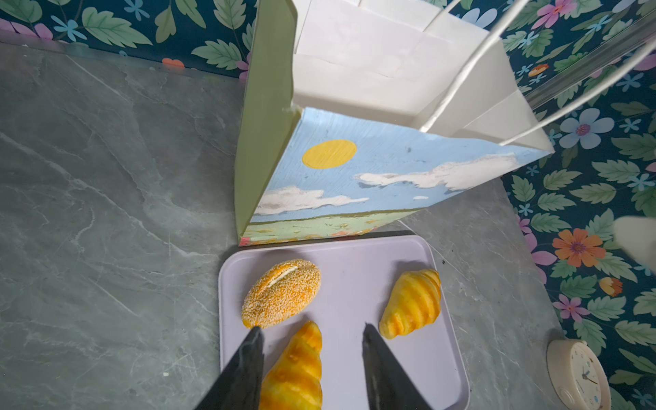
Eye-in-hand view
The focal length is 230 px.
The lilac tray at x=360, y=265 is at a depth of 39cm.
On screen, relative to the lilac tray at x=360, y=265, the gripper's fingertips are lower.
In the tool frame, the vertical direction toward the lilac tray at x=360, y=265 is down.
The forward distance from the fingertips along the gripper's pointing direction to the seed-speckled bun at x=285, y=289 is 15cm.
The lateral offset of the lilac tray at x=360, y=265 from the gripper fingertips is 8cm right.
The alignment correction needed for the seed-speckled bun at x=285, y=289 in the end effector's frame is 3cm left and 12cm down.
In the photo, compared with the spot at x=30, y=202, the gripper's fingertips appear lower.
